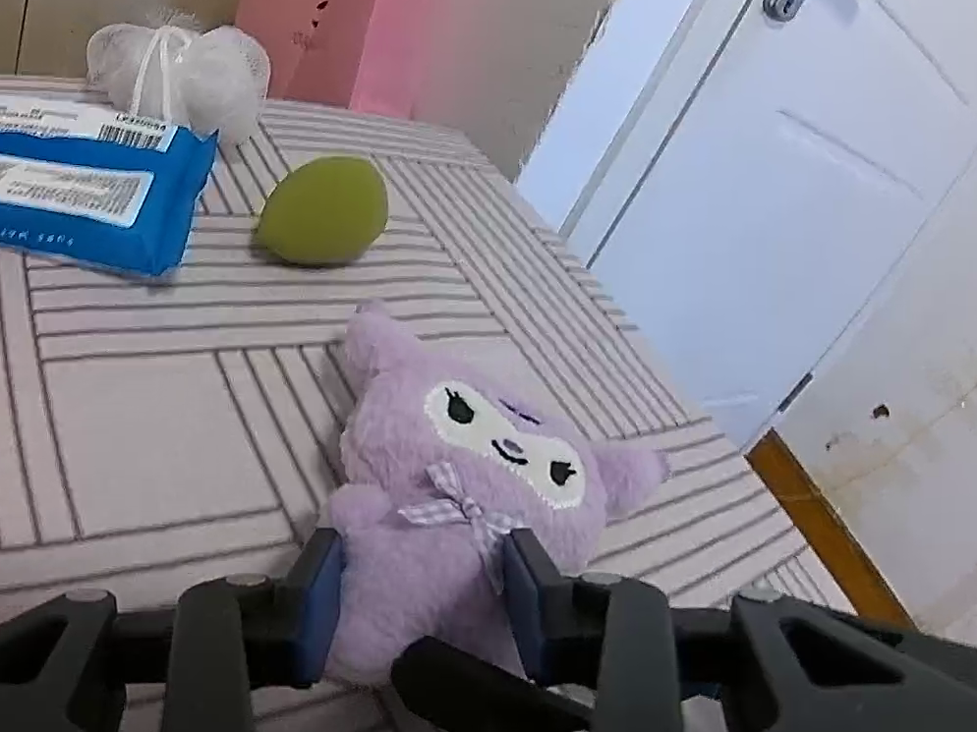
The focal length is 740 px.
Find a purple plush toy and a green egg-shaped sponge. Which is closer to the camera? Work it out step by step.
Purple plush toy: pixel (488, 499), depth ≈ 16.9 cm
Green egg-shaped sponge: pixel (322, 209), depth ≈ 26.2 cm
Compare the depths: 16.9 < 26.2
Closer to the camera: purple plush toy
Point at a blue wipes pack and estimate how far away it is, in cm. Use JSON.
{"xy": [35, 180], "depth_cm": 21.6}
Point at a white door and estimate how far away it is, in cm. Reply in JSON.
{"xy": [851, 96], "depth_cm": 73.4}
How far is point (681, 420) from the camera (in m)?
0.310
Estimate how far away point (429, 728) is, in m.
0.162
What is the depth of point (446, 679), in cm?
14.1
